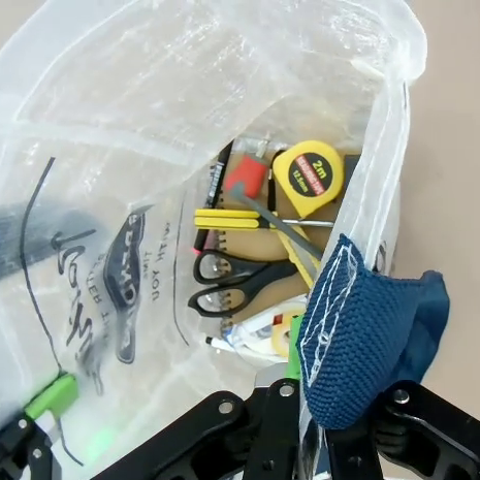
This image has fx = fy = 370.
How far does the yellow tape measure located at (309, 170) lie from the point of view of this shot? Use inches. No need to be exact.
14 in.
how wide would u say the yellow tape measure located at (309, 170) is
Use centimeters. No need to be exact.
6 cm.
